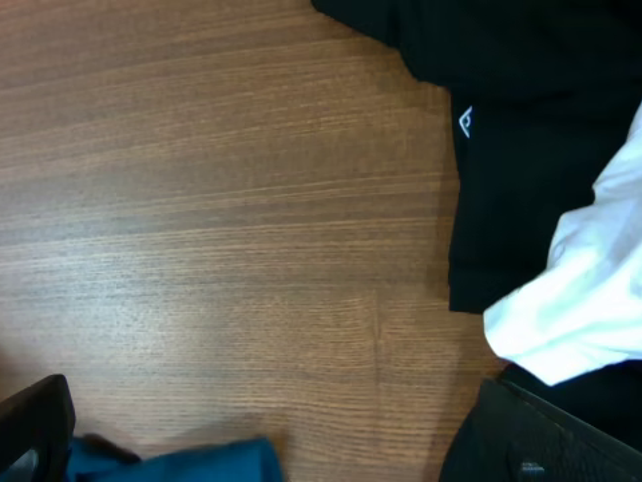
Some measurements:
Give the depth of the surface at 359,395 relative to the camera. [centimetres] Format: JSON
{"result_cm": 26.6}
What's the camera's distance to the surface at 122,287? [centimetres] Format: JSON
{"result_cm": 30.0}
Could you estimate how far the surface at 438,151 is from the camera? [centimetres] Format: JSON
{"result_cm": 27.8}
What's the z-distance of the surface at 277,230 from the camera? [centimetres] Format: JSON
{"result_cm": 28.7}
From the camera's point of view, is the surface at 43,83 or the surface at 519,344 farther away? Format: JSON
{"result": "surface at 43,83"}
